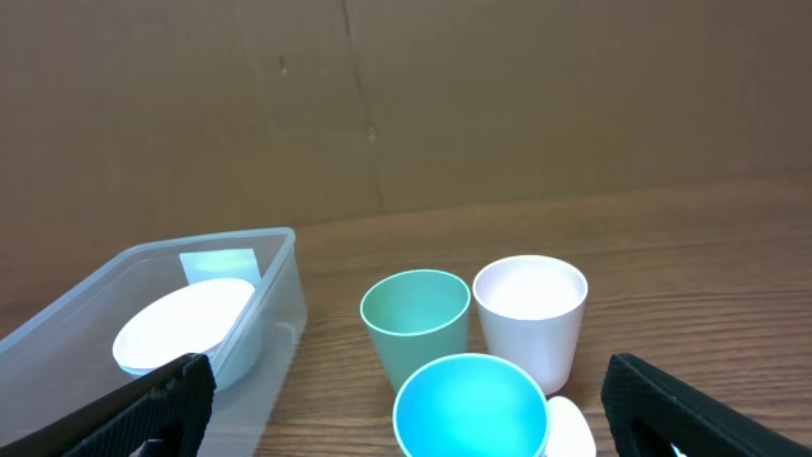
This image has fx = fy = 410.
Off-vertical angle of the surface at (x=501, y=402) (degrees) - 14°
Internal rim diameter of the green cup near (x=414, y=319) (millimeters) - 71 millimeters
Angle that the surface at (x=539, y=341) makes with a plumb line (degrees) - 8°
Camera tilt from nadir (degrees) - 64°
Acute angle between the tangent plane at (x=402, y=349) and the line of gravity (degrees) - 8°
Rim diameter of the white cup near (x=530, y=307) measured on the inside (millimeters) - 67 millimeters
